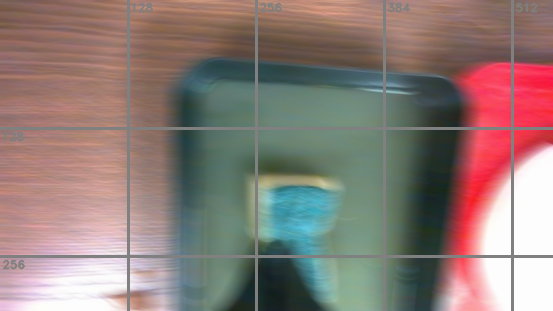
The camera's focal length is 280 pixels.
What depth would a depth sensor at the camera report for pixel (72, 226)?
20.2 centimetres
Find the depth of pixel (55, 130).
19.3 centimetres
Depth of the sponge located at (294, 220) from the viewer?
18.8 centimetres
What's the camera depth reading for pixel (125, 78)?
19.4 centimetres
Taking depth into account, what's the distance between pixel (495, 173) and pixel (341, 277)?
15.7 centimetres
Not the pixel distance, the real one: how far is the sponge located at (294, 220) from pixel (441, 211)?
10.7 centimetres
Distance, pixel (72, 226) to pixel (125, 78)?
11.4 centimetres
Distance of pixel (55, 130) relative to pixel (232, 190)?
12.9 centimetres
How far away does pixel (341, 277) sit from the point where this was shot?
22.8 centimetres
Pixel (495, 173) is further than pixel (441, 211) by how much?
3.6 centimetres
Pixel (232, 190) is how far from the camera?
20.7 centimetres
